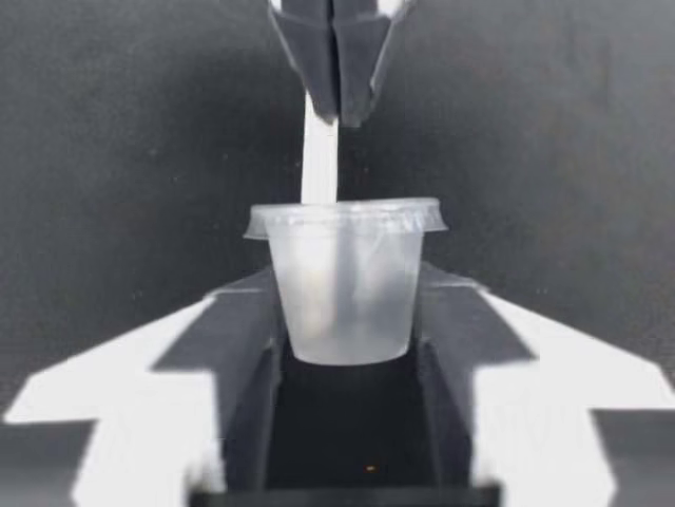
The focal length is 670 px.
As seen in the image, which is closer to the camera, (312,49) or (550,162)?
(312,49)

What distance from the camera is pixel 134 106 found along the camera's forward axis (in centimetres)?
18.4

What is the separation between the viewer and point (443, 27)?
7.66 inches

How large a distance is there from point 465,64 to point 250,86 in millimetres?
61

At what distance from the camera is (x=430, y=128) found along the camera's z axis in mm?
186

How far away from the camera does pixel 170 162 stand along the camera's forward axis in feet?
0.589

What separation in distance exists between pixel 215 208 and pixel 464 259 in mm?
66

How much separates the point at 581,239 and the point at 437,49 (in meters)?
0.067

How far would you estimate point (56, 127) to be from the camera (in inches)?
7.13

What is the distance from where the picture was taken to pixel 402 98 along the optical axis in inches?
7.39

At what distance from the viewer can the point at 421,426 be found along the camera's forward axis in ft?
0.537

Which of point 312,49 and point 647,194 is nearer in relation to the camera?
point 312,49

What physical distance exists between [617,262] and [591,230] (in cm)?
1.1

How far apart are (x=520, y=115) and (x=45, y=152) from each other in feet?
0.424

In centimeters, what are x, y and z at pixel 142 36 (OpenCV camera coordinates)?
(-6.1, -6.0, 19.0)

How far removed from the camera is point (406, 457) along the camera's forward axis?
0.531 feet

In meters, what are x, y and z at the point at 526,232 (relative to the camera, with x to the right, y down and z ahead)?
(0.045, -0.005, 0.179)

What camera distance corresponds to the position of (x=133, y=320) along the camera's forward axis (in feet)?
0.551

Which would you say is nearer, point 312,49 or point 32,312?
point 312,49

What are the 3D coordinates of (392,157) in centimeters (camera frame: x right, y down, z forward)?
(0.9, -2.5, 18.3)

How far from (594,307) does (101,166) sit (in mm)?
134
